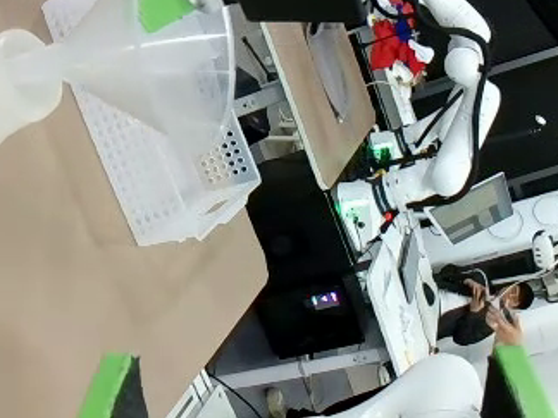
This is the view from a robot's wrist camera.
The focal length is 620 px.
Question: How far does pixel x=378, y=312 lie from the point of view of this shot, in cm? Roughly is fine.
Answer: The depth is 181 cm.

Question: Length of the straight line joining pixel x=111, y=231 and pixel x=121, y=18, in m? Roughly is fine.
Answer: roughly 0.36 m

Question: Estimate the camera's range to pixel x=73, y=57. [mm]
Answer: Depth: 281 mm.

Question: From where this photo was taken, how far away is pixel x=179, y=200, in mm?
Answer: 618 mm.

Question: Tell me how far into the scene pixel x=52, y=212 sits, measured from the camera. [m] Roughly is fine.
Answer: Depth: 0.52 m.

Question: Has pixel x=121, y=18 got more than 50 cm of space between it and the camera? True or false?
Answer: False.

